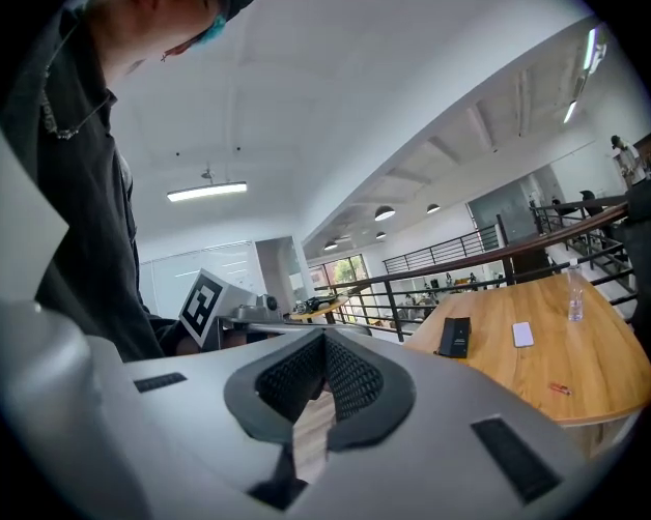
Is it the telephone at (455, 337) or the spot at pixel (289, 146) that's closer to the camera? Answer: the telephone at (455, 337)
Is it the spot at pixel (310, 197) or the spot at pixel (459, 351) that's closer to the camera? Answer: the spot at pixel (459, 351)
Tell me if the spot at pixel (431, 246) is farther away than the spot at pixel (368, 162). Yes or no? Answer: yes
